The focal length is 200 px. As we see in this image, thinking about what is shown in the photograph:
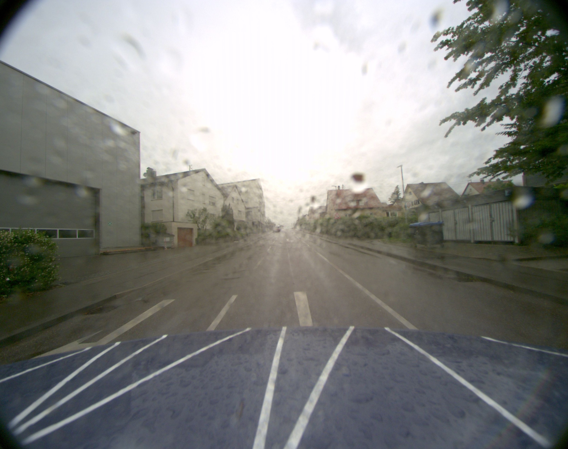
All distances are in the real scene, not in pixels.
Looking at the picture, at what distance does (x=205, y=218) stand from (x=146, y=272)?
57.3 feet

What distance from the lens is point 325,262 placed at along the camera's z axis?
29.1ft

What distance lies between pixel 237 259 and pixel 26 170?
13.3 metres

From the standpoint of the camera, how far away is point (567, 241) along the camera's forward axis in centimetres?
648

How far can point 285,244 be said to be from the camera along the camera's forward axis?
17374 millimetres

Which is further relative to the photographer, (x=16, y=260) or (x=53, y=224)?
(x=53, y=224)

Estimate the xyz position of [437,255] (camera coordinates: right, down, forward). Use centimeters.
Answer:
(676, 125, 883)

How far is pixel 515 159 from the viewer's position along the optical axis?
5982mm

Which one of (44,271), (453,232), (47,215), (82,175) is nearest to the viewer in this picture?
(44,271)

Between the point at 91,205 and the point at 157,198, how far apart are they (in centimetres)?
1115

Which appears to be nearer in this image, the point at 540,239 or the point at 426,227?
the point at 540,239

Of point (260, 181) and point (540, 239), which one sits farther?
point (260, 181)

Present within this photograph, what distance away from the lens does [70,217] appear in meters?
13.7

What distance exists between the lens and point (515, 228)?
25.5 ft

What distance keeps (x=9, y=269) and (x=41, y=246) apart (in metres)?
0.75

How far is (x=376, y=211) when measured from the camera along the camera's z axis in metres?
42.9

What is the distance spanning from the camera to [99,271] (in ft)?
27.6

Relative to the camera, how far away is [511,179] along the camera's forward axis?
725 centimetres

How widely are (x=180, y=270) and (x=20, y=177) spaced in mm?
12124

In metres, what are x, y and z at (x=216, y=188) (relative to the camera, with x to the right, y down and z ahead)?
(-11.21, -6.17, 32.51)

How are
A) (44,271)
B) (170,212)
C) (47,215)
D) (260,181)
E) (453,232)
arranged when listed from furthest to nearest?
(260,181) → (170,212) → (47,215) → (453,232) → (44,271)

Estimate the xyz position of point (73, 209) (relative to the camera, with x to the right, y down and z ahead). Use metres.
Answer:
(-14.66, -1.21, 13.81)

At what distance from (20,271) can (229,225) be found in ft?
80.0
